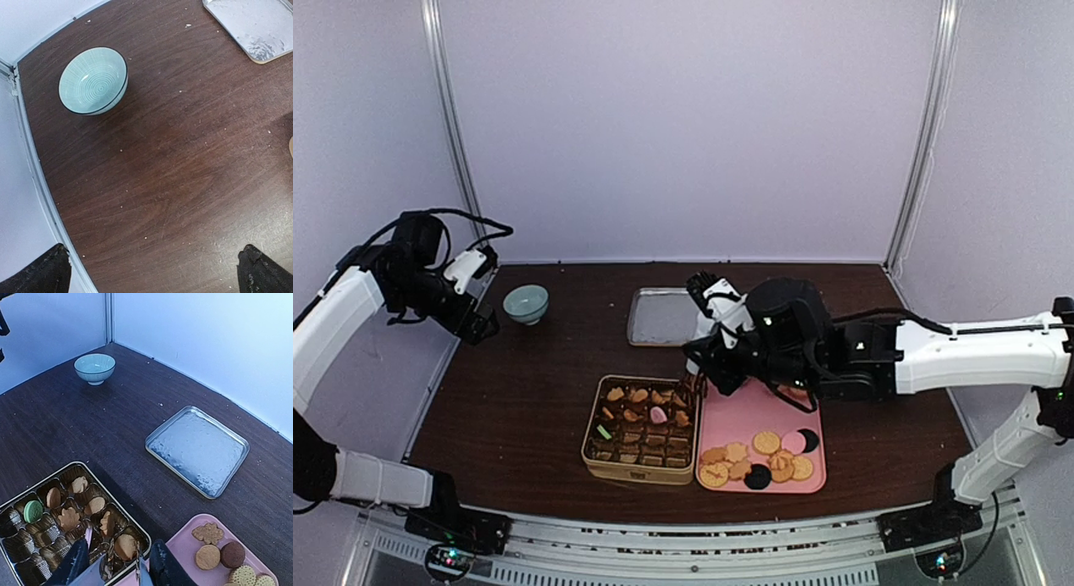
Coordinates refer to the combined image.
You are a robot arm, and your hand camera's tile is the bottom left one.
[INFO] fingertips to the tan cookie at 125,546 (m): 0.194
